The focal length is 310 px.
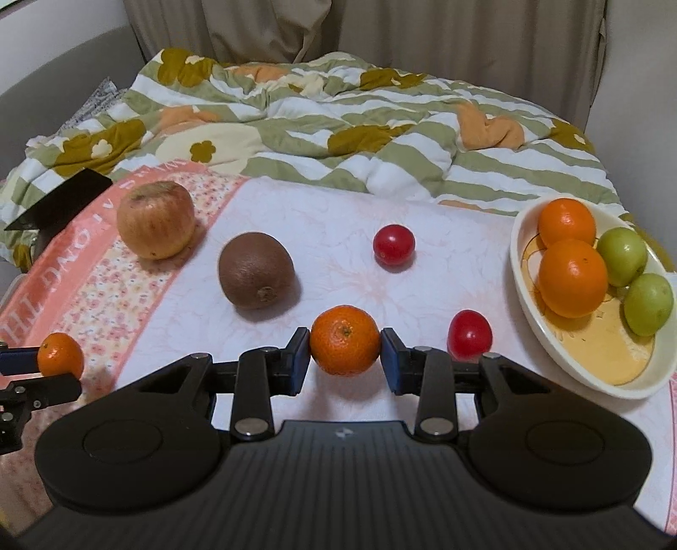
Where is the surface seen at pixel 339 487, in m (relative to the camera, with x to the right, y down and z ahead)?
(0.000, 0.037, 0.041)

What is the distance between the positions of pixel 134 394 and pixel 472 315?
0.19m

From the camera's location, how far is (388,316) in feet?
0.70

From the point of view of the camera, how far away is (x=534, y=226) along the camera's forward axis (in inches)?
9.44

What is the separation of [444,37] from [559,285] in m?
1.25

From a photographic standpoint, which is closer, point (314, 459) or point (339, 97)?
point (314, 459)

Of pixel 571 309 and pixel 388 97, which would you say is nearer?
pixel 571 309

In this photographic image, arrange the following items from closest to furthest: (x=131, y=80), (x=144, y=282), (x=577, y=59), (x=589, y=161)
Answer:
(x=144, y=282), (x=589, y=161), (x=577, y=59), (x=131, y=80)

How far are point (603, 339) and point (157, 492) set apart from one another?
28.2 centimetres

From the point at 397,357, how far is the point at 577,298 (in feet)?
0.52

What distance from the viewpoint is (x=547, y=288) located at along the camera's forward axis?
0.19 m

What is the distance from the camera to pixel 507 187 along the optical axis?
1.990 feet

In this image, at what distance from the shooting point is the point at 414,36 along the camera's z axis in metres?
1.03

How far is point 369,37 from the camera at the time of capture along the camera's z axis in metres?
1.07

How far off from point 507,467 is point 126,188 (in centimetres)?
41.9

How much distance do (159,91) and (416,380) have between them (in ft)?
3.84

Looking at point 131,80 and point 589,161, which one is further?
point 131,80

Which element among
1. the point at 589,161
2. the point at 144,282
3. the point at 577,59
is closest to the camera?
the point at 144,282

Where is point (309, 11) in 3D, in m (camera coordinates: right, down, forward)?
(-0.125, -0.933, 0.909)

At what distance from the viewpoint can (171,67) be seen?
83.1 cm

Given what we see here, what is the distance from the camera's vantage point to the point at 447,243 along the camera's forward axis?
0.26 meters

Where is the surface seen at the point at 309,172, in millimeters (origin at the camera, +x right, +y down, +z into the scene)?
(-67, -179, 628)

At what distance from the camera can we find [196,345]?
20.0 cm
